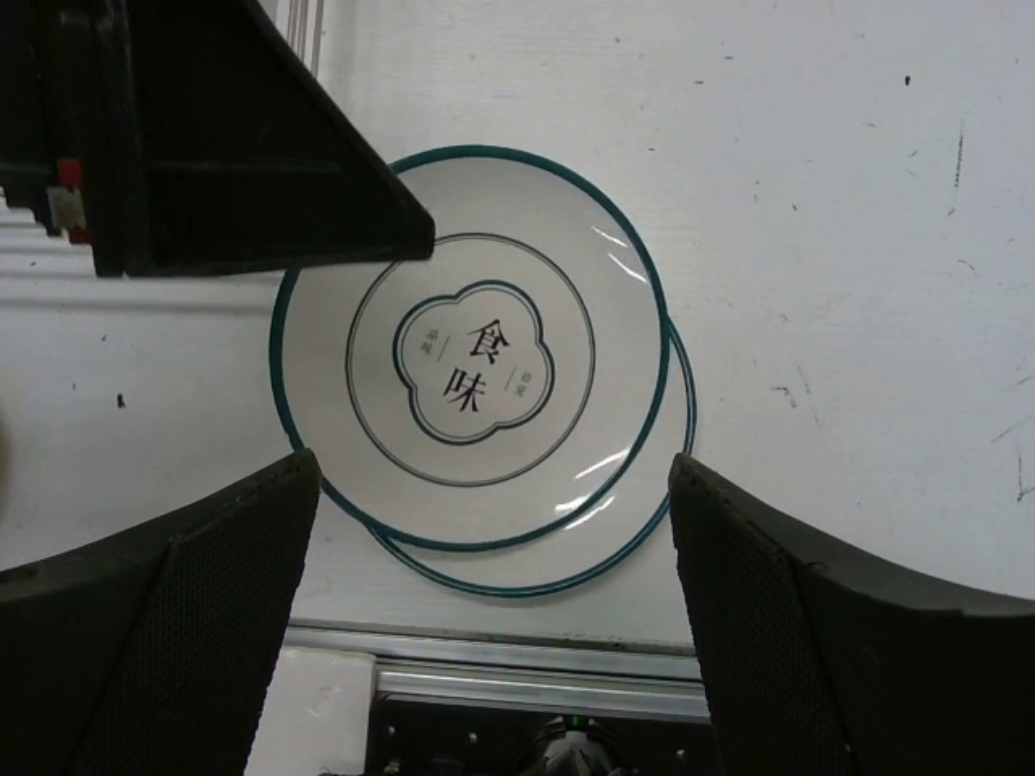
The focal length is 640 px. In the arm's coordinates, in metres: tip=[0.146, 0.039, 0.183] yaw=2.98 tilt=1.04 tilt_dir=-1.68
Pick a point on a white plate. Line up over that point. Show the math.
White plate: at (473, 388)
Going straight down, the gripper lands at: (530, 481)
Error right in the image ≈ -0.030 m
Error up in the image ≈ 0.047 m
Image right, in the arm's axes = (cos(yaw), sin(yaw)) = (cos(2.98), sin(2.98)) = (-0.987, 0.161)
Image up, in the arm's axes = (-sin(yaw), cos(yaw)) = (-0.161, -0.987)
Move = error right × image right + error up × image up = -0.030 × (-0.987, 0.161) + 0.047 × (-0.161, -0.987) = (0.022, -0.051) m
Target = tip + move = (0.146, 0.039) + (0.022, -0.051) = (0.168, -0.012) m
Length of the move = √(0.022² + (-0.051)²) = 0.056 m
Lined up already (within 0.02 m)? 0.056 ≥ 0.02, so no
